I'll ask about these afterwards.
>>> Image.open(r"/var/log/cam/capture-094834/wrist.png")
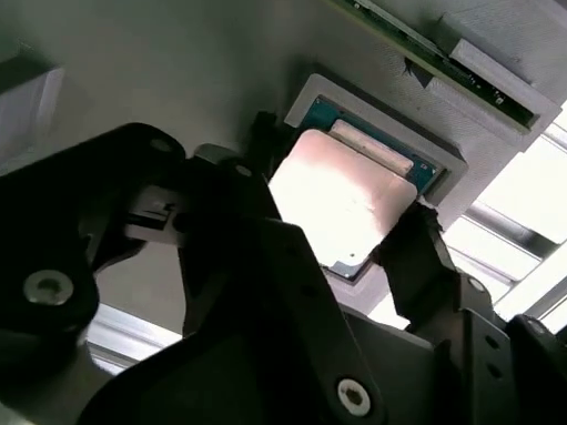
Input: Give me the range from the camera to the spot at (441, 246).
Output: 0.129m
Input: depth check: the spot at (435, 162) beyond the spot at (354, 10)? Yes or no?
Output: Yes
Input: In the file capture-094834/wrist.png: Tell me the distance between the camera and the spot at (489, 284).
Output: 0.184m
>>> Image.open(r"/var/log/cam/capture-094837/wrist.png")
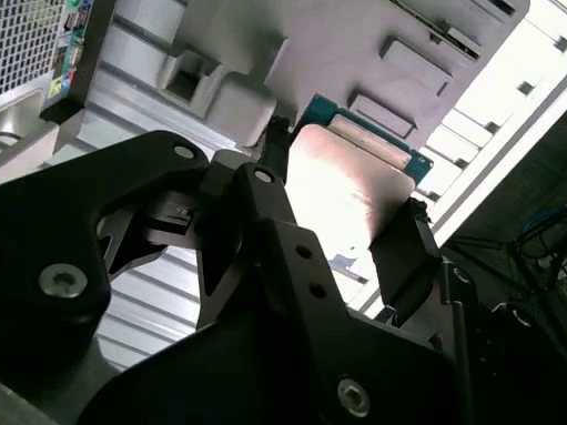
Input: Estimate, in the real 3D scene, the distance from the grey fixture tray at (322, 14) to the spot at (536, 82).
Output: 0.181m
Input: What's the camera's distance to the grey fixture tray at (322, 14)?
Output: 0.324m
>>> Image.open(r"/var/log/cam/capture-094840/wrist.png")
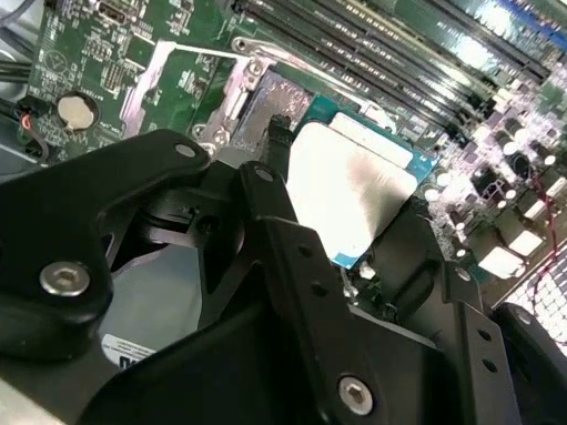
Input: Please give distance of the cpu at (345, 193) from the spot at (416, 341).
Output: 0.065m
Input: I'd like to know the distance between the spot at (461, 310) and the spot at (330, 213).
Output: 0.062m
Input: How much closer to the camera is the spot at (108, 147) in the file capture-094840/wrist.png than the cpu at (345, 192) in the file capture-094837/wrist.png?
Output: 0.049m
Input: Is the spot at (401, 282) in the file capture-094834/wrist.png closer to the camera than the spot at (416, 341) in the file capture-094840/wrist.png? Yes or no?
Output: No
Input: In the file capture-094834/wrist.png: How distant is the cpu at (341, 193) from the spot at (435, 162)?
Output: 0.031m
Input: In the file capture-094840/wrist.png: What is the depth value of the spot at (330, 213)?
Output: 0.150m
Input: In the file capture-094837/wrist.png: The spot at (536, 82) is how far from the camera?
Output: 0.341m
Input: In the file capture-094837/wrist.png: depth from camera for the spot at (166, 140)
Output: 0.107m
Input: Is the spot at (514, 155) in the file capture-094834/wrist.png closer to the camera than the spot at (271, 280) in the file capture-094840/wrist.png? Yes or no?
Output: No
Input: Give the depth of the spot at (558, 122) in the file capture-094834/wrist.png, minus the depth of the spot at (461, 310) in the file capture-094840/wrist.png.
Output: 0.047m
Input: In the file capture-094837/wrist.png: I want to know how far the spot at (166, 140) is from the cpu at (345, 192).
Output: 0.060m
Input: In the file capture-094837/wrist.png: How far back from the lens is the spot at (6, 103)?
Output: 0.277m
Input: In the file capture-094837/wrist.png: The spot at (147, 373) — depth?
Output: 0.062m
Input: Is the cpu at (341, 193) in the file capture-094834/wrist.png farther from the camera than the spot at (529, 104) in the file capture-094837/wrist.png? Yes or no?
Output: No
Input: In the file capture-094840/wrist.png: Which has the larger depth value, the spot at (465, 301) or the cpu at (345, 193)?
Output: The cpu at (345, 193)
